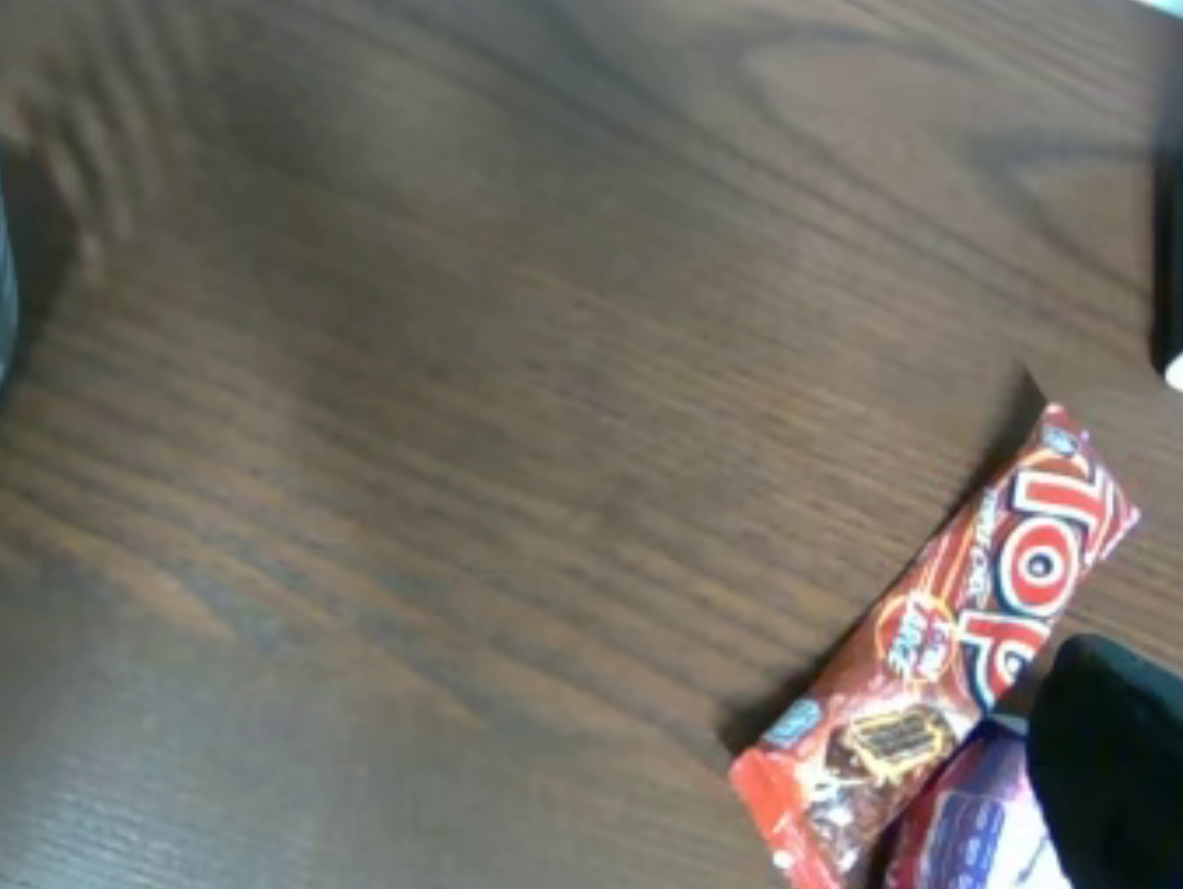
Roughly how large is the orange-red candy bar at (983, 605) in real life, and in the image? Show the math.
Physical size ~ 16.2 cm
Edge pixels: (771, 848), (1103, 469)
Size in the image = sqrt((1103 - 771)**2 + (848 - 469)**2) = 504 px
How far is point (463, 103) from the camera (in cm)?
39.0
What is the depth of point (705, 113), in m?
0.410
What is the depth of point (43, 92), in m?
0.358
